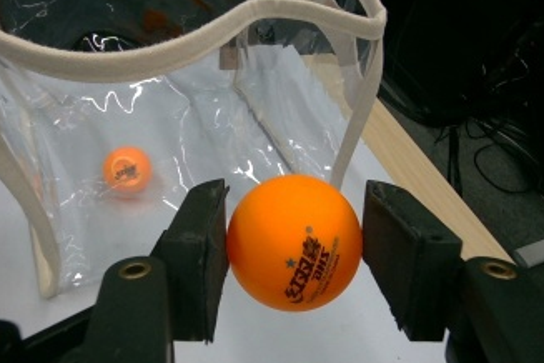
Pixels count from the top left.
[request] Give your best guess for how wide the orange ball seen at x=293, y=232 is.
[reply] 0.031 metres.
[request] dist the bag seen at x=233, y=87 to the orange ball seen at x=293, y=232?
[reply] 0.385 metres.
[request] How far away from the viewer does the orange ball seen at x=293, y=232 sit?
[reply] 0.076 metres.
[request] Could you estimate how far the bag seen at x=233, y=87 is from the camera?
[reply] 0.436 metres.
